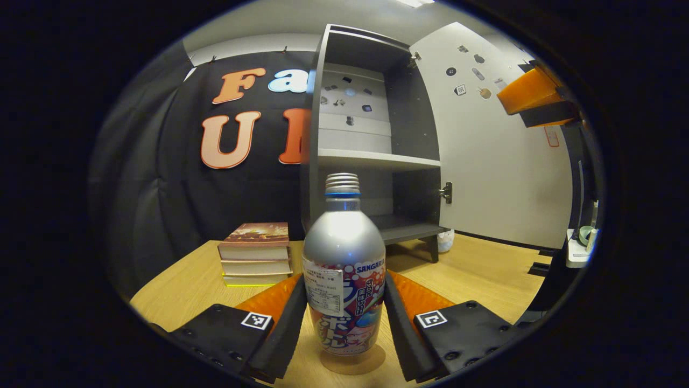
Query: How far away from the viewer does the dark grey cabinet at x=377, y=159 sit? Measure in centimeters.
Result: The depth is 34.6cm.
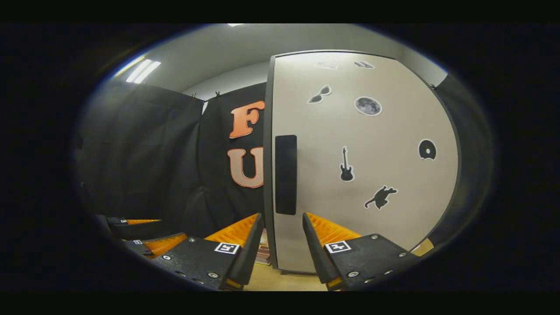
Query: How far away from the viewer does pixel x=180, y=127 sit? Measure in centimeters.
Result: The depth is 82.7cm.
